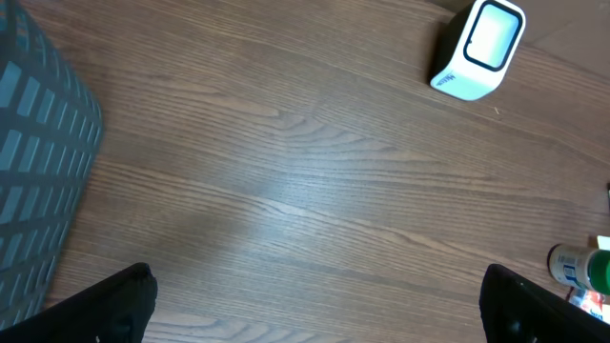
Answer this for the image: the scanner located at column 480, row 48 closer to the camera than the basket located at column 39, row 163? no
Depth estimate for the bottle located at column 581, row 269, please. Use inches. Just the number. 18.4
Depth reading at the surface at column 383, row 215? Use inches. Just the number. 17.9
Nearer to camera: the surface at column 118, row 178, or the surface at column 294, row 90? surface at column 118, row 178
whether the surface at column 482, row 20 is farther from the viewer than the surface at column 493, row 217 no
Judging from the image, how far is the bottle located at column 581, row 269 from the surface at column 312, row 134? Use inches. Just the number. 18.1
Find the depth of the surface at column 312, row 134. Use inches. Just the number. 17.2
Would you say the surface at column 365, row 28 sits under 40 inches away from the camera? yes
